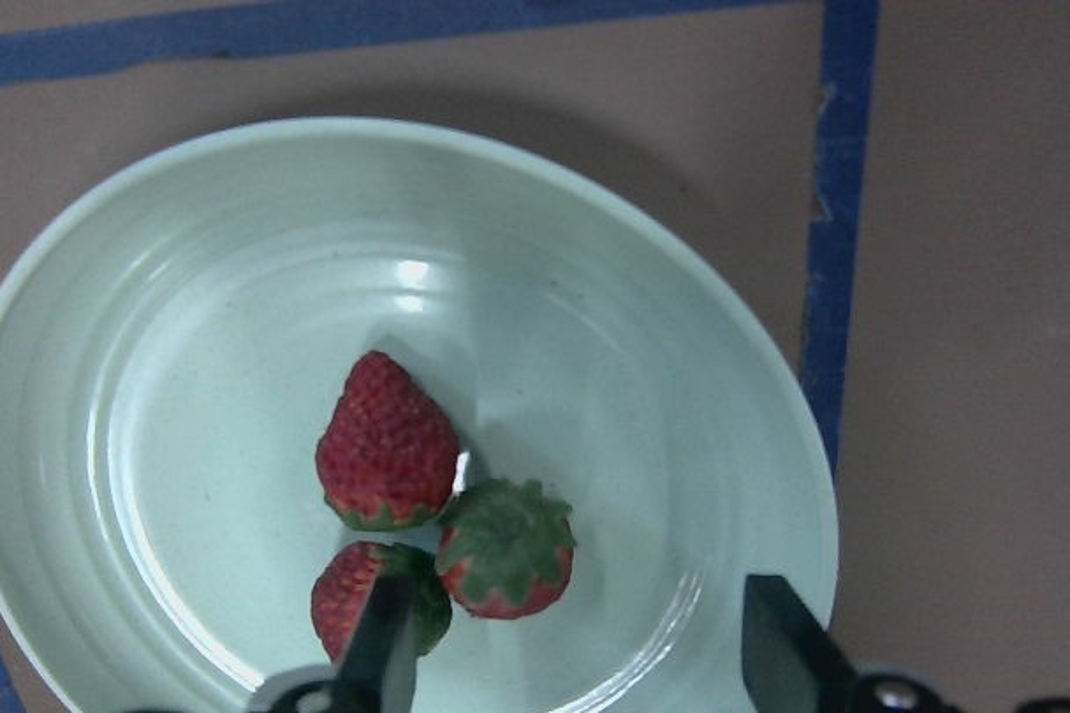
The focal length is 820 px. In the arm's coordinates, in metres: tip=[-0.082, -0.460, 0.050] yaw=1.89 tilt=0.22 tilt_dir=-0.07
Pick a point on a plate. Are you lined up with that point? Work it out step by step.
Plate: pixel (173, 338)
Spot straight below the gripper: (587, 509)
Gap right in the picture ≈ -0.094 m
Gap up in the picture ≈ 0.043 m
Picture right, in the arm's axes = (cos(yaw), sin(yaw)) = (cos(1.89), sin(1.89)) = (-0.314, 0.949)
Picture up, in the arm's axes = (-sin(yaw), cos(yaw)) = (-0.949, -0.314)
Move = gap right × picture right + gap up × picture up = -0.094 × (-0.314, 0.949) + 0.043 × (-0.949, -0.314) = (-0.011, -0.103) m
Goal = tip + move = (-0.082, -0.460) + (-0.011, -0.103) = (-0.093, -0.563) m
Length of the move = √((-0.011)² + (-0.103)²) = 0.104 m
Lined up (within 0.02 m)? 0.104 ≥ 0.02, so no
